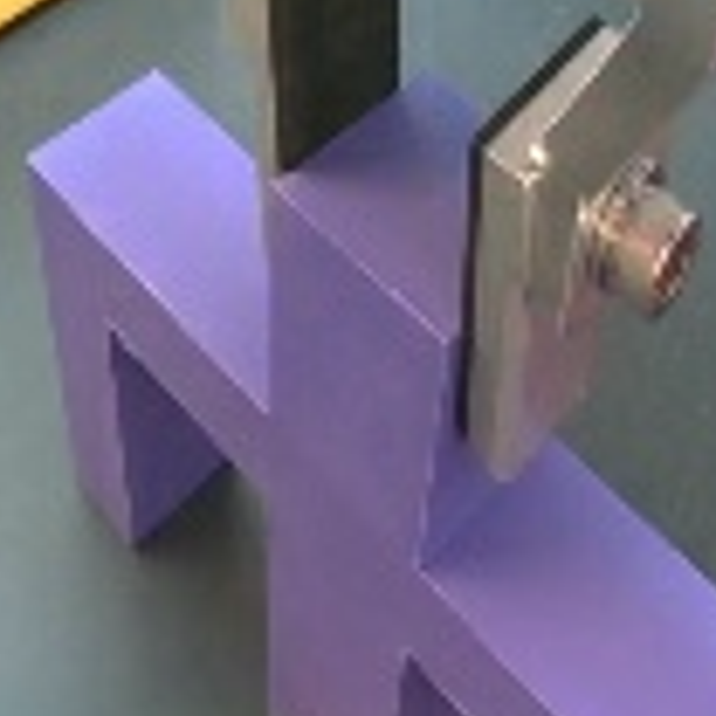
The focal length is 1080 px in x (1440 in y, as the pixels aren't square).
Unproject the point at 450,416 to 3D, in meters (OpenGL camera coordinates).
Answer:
(0.012, -0.006, -0.138)

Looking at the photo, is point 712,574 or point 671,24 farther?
point 712,574

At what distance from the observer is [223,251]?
187 mm

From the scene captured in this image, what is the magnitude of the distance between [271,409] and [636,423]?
124mm

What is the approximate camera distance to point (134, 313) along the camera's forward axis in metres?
0.188

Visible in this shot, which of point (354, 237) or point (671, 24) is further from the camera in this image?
point (354, 237)

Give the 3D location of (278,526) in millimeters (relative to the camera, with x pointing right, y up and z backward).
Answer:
(-13, -22, -180)

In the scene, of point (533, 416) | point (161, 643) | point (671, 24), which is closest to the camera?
point (671, 24)

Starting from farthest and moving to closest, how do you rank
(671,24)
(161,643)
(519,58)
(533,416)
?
(519,58), (161,643), (533,416), (671,24)

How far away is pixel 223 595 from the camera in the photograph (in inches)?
8.93

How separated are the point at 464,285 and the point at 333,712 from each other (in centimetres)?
8.4

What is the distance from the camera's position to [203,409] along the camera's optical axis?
0.184m

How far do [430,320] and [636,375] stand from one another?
15.1cm

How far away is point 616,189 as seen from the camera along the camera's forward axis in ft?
0.384

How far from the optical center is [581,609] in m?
0.151

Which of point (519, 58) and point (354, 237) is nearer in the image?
point (354, 237)

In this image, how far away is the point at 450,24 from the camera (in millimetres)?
343

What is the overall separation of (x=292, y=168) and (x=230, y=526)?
10.4 cm

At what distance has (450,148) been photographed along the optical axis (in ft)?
0.491

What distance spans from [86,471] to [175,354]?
0.062m

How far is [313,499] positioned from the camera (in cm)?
16.8

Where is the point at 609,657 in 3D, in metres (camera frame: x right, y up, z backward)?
(0.035, -0.031, -0.146)

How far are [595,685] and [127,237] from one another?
0.097 meters
